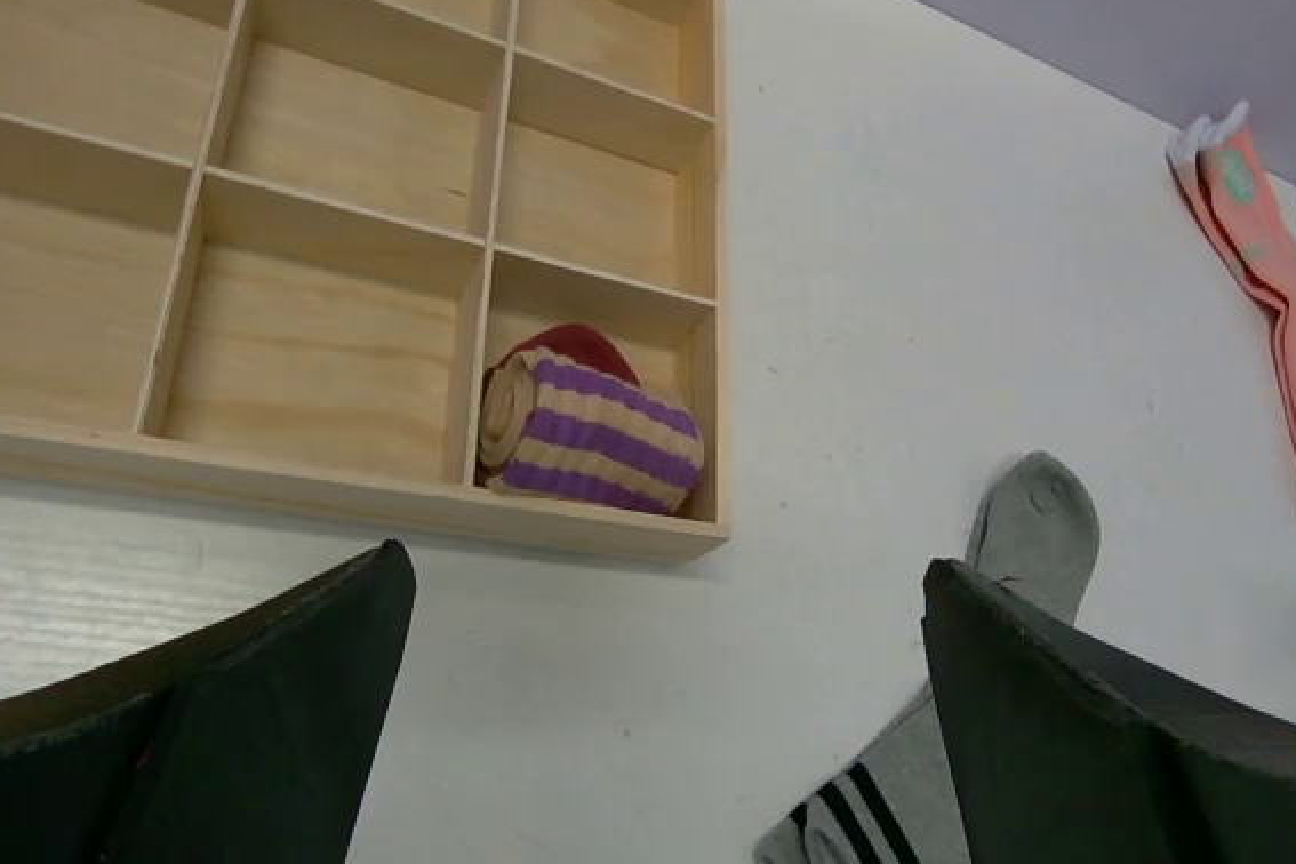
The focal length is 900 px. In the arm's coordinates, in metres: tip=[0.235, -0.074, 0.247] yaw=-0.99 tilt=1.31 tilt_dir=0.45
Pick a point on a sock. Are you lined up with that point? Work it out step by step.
Sock: pixel (865, 862)
Where the gripper would land if lowered straight down: (401, 722)
Error right in the image ≈ 0.216 m
Error up in the image ≈ -0.048 m
Image right, in the arm's axes = (cos(yaw), sin(yaw)) = (cos(-0.99), sin(-0.99)) = (0.549, -0.836)
Image up, in the arm's axes = (-sin(yaw), cos(yaw)) = (0.836, 0.549)
Move = error right × image right + error up × image up = 0.216 × (0.549, -0.836) + (-0.048) × (0.836, 0.549) = (0.078, -0.207) m
Target = tip + move = (0.235, -0.074) + (0.078, -0.207) = (0.313, -0.281) m
Distance to move = √(0.078² + (-0.207)²) = 0.221 m
Lined up (within 0.02 m)? 0.221 ≥ 0.02, so no
